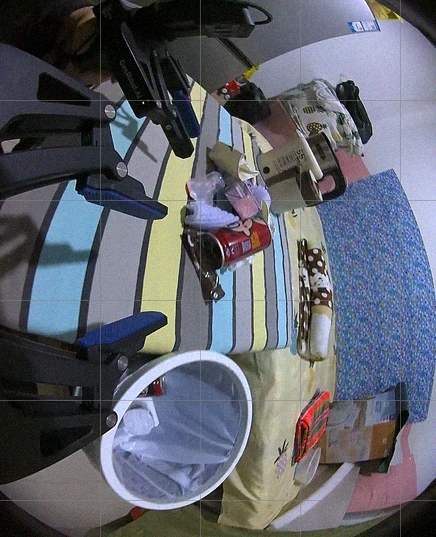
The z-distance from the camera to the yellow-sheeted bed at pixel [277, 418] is forty-seven centimetres.
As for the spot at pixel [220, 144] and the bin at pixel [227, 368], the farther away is the spot at pixel [220, 144].
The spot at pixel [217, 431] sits twenty-five centimetres from the camera.
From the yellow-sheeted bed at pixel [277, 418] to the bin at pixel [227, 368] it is forty-four centimetres.
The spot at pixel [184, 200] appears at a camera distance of twenty-six centimetres.
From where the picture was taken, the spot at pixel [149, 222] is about twenty-one centimetres away.
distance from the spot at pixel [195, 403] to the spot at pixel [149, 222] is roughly twenty-nine centimetres
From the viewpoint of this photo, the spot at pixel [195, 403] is twenty-eight centimetres away.
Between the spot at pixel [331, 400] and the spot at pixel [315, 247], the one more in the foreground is the spot at pixel [315, 247].
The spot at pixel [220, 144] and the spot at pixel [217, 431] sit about forty-eight centimetres from each other.
